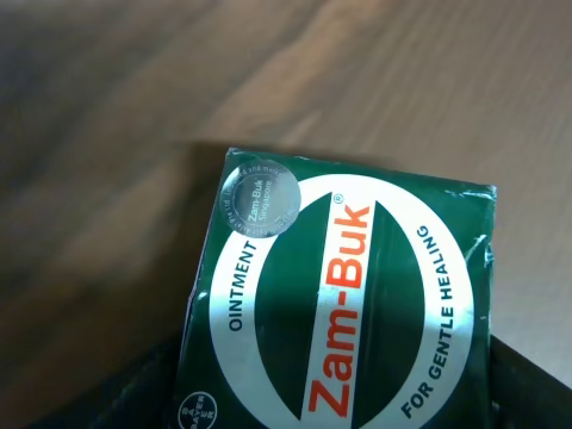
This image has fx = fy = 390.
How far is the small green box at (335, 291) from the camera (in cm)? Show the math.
True size ≈ 6.1 cm
Endpoints: (194, 288), (489, 295)
Apparent size = √((489 − 194)² + (295 − 288)²) = 295 px
Distance = focal length × true size ÷ apparent size = 390 × 6.1 ÷ 295 = 8.1 cm
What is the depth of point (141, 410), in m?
0.067
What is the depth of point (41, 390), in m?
0.091
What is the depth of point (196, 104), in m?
0.115
